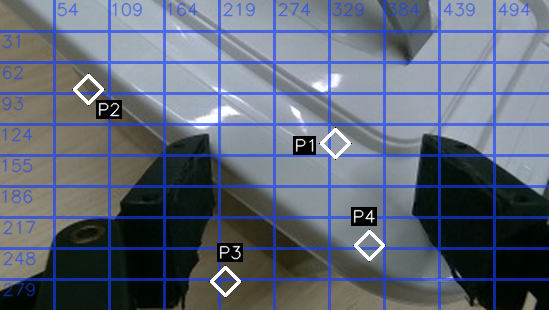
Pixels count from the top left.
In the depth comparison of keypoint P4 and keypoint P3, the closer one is keypoint P4.
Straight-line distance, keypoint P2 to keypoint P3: 15.8 cm.
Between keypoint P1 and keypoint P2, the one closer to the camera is keypoint P1.
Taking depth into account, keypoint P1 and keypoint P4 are 3.8 cm apart.
